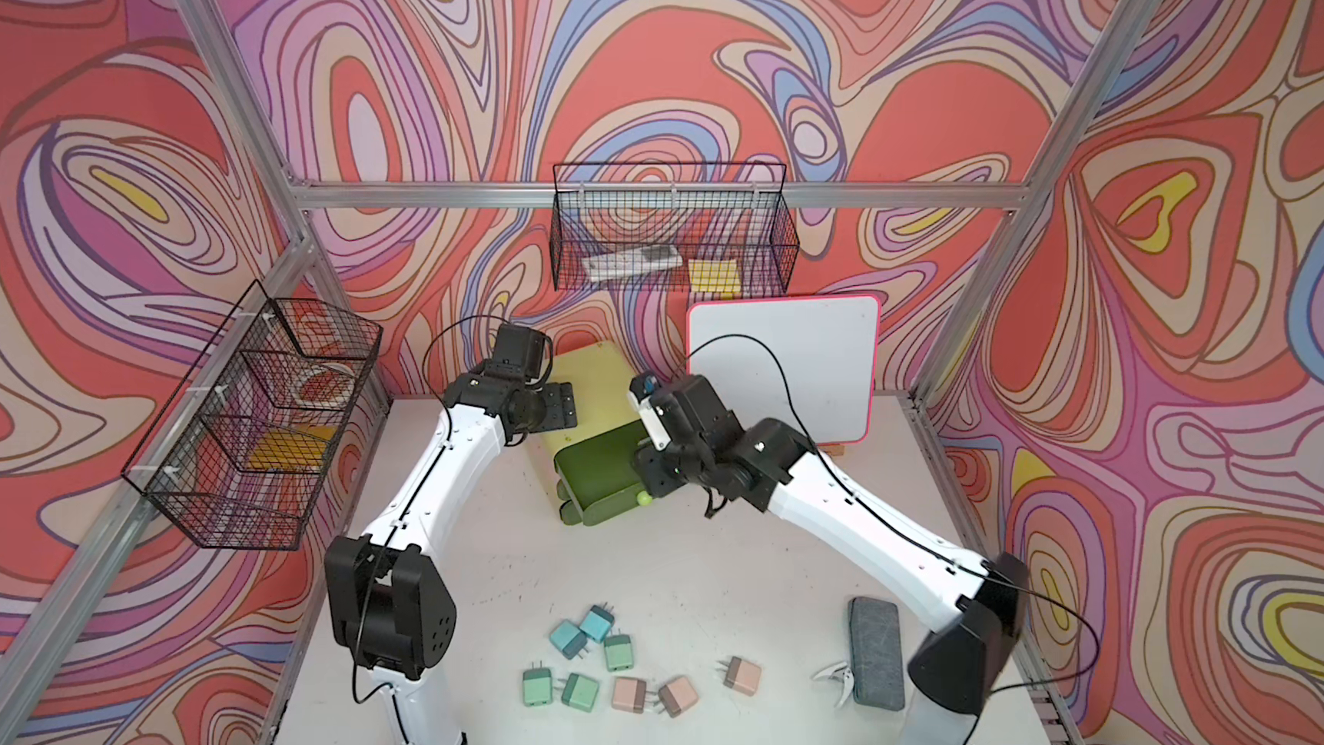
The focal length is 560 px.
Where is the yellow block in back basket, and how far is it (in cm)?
(723, 280), 83.9 cm
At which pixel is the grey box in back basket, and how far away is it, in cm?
(636, 261), 90.8 cm
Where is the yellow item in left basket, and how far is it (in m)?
(297, 449), 0.729 m
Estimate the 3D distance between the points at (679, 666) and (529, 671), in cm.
22.9
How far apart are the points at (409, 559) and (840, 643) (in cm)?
69.4
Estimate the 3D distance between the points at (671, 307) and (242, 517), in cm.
79.8
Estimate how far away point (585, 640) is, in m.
0.880
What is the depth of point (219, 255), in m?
0.773
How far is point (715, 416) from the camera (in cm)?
58.3
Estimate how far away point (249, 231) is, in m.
0.834
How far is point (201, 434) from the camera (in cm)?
69.0
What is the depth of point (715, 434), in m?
0.581
